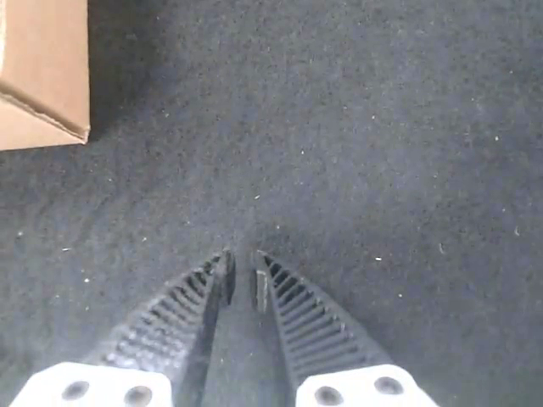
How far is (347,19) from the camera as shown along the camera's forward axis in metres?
0.161

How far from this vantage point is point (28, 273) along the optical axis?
16.0 centimetres

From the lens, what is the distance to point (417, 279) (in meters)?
0.150

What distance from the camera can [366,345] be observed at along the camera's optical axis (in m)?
0.088

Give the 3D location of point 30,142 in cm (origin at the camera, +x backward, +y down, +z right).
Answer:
(-15.5, -2.3, -9.4)

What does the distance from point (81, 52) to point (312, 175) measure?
0.354 ft

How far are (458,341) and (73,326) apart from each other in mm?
151

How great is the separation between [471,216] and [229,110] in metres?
0.105

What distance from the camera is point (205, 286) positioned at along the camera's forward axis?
110 millimetres

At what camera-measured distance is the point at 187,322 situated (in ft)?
0.314

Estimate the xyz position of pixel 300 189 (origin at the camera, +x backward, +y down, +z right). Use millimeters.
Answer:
(-156, -4, 14)

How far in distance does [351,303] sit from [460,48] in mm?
112

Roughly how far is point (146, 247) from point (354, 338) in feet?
0.321

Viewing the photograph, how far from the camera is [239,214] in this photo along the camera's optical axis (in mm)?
156

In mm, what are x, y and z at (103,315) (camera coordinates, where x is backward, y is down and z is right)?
(-156, 46, -66)

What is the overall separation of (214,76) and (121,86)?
4.0 cm

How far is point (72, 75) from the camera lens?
0.495ft

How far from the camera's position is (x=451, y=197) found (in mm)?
152
